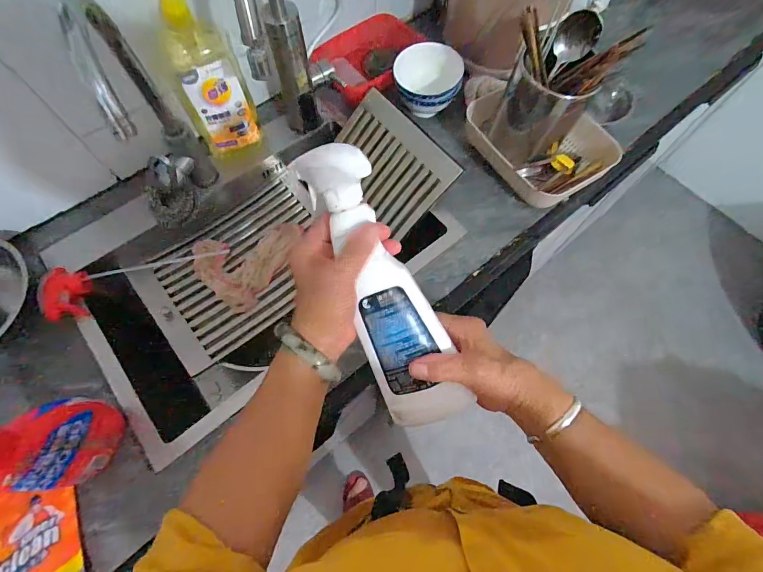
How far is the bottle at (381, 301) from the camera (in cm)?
33.0
